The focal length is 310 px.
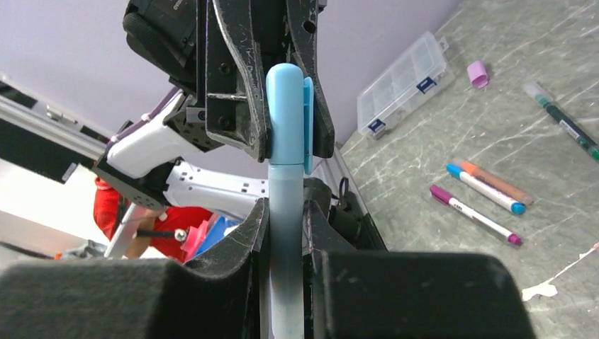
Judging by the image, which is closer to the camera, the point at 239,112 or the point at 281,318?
the point at 281,318

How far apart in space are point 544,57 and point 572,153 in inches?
6.20

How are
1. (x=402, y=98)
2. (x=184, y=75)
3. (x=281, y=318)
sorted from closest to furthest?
(x=281, y=318) < (x=184, y=75) < (x=402, y=98)

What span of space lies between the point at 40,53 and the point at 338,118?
657mm

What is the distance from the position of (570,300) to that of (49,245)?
3870 millimetres

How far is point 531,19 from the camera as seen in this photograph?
0.44 meters

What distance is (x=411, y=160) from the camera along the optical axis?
1.689ft

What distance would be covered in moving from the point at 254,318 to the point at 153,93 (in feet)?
2.45

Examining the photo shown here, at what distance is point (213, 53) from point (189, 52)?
0.268 feet

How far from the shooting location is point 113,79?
68.7 cm

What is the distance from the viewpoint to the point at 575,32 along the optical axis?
14.53 inches

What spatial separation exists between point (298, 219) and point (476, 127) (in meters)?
0.40

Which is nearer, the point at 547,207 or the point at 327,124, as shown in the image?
the point at 327,124

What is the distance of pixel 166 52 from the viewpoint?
0.25 metres

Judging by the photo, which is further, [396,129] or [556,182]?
[396,129]

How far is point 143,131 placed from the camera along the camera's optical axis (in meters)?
0.38

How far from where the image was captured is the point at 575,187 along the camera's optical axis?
292mm

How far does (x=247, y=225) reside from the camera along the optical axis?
0.11m

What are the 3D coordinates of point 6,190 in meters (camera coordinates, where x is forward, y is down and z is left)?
(2.831, 0.187, 2.682)

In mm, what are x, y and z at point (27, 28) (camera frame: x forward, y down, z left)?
(621, -284, 547)

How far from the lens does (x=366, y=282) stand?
32mm

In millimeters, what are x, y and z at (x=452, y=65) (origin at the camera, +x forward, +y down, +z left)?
(542, -187, -275)

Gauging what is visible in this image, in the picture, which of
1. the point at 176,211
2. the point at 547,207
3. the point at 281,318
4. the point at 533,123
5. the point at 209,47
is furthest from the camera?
the point at 176,211
